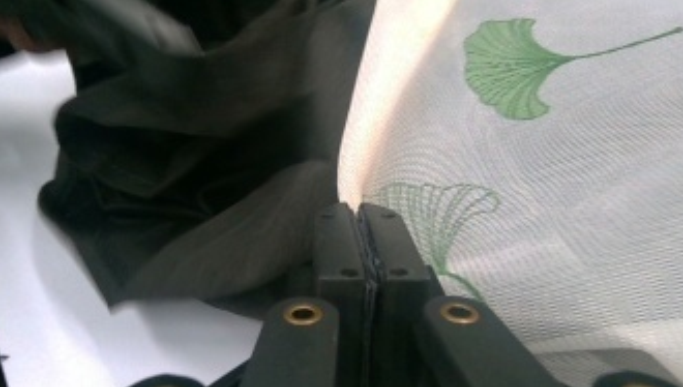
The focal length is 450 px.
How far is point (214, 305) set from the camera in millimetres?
209

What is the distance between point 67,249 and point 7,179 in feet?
0.27

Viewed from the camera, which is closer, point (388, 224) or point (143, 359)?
point (388, 224)

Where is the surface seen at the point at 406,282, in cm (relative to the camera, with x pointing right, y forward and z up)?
(1.1, 7.9, -1.6)

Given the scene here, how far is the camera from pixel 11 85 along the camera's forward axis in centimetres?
33.5

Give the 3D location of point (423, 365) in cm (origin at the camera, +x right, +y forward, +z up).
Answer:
(1.3, 7.2, -2.8)

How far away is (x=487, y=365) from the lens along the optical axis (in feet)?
0.19

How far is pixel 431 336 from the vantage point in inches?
2.63

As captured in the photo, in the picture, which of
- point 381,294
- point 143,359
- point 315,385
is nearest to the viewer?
point 315,385

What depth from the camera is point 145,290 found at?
0.20m

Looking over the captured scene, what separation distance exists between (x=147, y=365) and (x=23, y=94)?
25.7 cm

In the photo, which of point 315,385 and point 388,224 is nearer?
point 315,385

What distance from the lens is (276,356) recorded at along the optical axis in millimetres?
61

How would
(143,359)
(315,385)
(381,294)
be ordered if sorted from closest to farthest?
(315,385)
(381,294)
(143,359)

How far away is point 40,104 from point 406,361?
348 millimetres

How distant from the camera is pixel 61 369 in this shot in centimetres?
18.5

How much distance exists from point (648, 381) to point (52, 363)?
216 millimetres

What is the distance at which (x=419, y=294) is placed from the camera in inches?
3.12

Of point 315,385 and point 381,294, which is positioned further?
point 381,294

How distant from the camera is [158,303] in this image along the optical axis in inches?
8.26

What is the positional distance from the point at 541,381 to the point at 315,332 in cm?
3.1

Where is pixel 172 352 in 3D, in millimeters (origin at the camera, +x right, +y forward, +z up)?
(-75, 193, -71)
